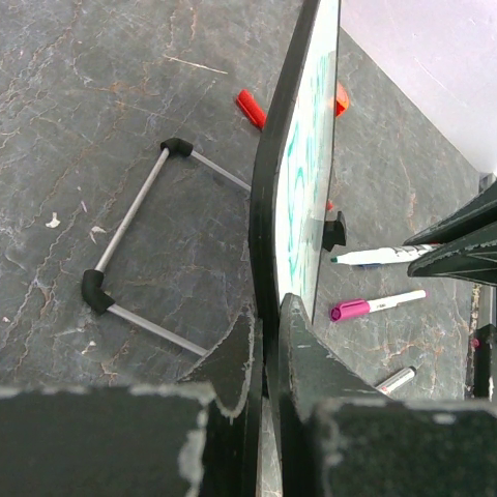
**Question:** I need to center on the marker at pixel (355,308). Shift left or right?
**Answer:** right

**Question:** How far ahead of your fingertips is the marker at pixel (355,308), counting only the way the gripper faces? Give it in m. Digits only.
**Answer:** 0.118

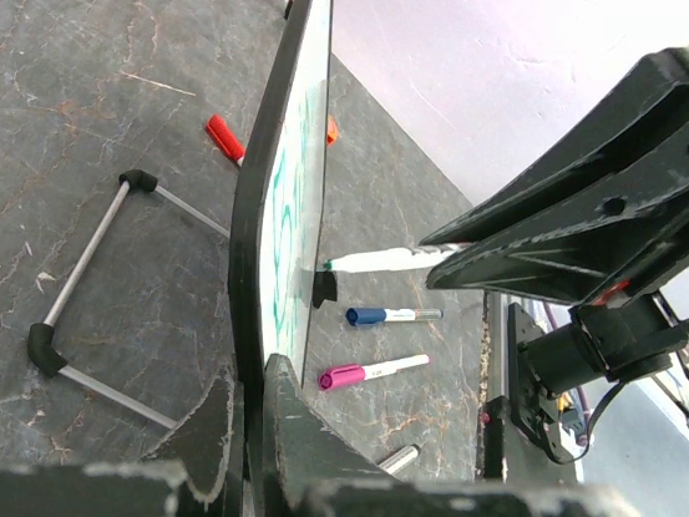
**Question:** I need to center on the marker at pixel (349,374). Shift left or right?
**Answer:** right

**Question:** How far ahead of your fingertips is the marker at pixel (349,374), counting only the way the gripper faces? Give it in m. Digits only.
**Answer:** 0.118

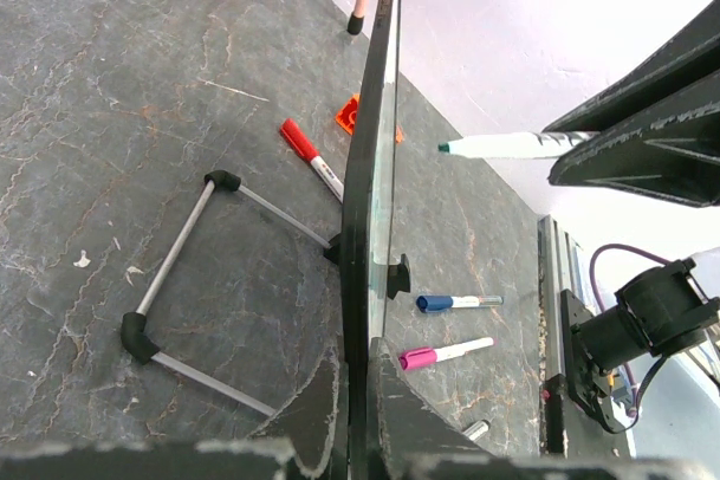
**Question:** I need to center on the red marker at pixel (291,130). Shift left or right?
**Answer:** left

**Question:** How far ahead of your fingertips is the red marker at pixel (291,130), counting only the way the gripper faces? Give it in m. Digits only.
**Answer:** 0.295

